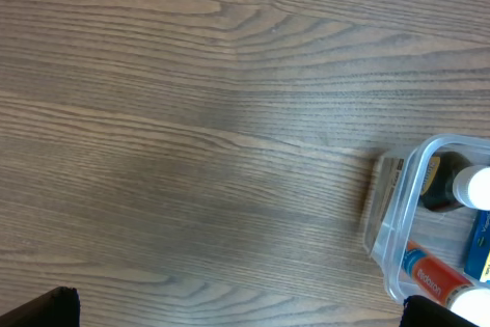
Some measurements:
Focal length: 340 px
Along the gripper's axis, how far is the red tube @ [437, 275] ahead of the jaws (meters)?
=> 0.121
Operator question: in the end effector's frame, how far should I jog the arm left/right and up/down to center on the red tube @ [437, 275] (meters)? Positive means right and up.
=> +0.146, -0.093
